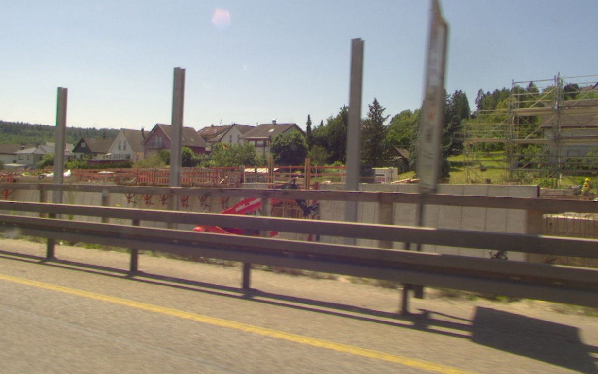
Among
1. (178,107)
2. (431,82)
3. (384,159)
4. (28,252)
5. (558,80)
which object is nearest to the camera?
(431,82)

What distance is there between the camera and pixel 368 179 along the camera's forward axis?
107 ft

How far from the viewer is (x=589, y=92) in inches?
1298

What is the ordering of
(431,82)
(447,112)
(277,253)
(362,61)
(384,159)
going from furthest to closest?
(384,159), (277,253), (362,61), (447,112), (431,82)

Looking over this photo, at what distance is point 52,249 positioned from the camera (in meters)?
7.82

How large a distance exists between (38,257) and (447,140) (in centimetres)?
675

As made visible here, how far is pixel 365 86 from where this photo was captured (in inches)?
408

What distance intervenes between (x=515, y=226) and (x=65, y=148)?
2364 cm

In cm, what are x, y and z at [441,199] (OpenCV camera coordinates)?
(190, 15, 669)

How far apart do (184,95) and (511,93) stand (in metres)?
28.5

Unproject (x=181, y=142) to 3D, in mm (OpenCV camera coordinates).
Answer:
(-3173, -1151, 12615)

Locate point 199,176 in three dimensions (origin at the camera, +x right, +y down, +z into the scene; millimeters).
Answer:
(-7567, -775, 35485)

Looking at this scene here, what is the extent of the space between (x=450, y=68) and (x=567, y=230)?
94.1 feet

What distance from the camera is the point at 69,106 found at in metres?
14.8

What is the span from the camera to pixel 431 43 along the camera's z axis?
16.0 ft

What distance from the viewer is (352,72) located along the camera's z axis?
10.2 metres

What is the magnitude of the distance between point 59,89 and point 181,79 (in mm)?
5046

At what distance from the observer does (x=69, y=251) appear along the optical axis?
8556 mm

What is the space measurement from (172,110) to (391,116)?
4916cm

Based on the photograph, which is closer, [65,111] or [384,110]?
[65,111]

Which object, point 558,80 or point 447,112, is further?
point 558,80

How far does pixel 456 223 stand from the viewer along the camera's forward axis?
2925cm

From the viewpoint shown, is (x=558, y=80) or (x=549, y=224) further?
(x=558, y=80)
